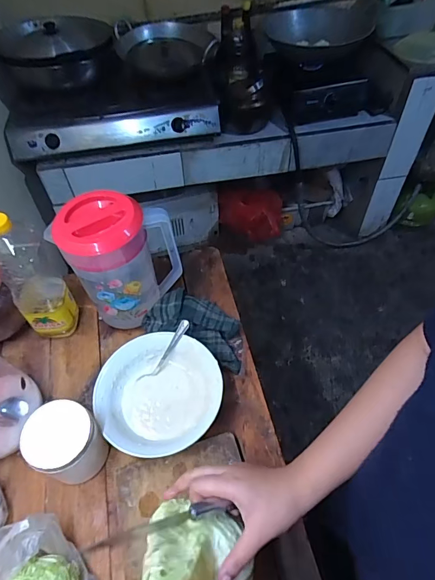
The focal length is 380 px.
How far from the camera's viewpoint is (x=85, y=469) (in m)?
0.547

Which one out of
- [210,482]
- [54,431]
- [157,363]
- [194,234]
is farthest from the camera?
[194,234]

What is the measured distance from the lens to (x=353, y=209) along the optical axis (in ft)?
5.970

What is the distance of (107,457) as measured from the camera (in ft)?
1.843

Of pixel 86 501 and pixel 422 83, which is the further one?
pixel 422 83

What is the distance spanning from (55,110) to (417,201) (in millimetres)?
1557

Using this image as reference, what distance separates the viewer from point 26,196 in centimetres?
128.8

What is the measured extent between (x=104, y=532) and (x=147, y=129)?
3.714 feet

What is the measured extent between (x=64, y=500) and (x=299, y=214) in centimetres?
157.0

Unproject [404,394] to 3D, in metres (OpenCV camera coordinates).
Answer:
(0.191, 0.107, 0.391)

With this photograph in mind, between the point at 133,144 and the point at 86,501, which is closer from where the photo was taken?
the point at 86,501

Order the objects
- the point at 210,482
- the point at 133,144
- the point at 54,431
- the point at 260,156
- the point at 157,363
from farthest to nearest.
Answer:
the point at 260,156 → the point at 133,144 → the point at 157,363 → the point at 54,431 → the point at 210,482

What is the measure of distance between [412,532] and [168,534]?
0.713 ft

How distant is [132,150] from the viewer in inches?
50.84

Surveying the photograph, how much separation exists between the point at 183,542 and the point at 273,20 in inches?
70.17

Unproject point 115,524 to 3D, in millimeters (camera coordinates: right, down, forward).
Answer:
(-138, 317, 517)

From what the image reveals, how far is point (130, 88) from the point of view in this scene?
50.96 inches

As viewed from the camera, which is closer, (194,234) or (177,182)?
(177,182)

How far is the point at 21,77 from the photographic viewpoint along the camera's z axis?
1.153m

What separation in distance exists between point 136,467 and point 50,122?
3.932ft

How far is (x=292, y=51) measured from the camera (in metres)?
1.351

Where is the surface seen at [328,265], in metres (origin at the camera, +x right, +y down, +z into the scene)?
(0.513, -0.114, 1.759)

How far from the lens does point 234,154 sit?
138.6 cm
